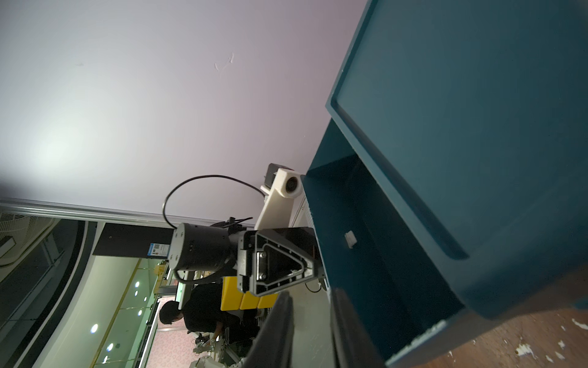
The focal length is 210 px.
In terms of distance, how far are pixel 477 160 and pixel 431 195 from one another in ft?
0.070

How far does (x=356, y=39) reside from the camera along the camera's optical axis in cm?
17.2

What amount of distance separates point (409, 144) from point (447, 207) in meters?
0.038

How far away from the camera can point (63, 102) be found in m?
0.524

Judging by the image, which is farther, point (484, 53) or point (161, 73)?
point (161, 73)

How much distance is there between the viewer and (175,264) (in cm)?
25.6

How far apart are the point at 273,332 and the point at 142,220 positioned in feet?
2.830

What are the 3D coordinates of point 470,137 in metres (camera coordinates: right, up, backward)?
(0.070, 0.017, -0.083)

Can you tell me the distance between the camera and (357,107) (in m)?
0.161

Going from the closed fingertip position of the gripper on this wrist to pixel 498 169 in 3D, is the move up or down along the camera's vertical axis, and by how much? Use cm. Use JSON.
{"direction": "up", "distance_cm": 5.6}

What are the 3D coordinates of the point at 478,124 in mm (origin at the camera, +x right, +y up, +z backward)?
(71, 22, -81)

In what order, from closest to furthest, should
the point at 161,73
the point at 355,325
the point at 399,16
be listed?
the point at 355,325, the point at 399,16, the point at 161,73

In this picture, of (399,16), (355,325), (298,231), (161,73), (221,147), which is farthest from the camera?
(221,147)

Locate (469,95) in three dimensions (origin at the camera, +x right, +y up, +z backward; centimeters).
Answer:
(7.2, 3.5, -8.6)

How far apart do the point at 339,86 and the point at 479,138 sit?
13.4cm

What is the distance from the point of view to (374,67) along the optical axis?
14.9 cm

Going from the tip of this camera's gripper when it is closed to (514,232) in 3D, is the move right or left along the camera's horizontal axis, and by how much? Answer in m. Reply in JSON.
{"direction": "right", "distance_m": 0.068}

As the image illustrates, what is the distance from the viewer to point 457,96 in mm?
90

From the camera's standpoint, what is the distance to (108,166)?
0.633m

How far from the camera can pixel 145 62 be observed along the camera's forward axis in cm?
49.9

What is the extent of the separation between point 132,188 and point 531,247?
0.880 meters

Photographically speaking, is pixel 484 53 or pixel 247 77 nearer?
pixel 484 53

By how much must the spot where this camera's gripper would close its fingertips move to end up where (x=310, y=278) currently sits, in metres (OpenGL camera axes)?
(0.012, -0.035, -0.106)

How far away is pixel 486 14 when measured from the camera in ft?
0.276

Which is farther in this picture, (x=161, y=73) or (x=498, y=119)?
(x=161, y=73)

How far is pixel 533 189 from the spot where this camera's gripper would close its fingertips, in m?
0.092

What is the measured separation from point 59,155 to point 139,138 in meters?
0.236
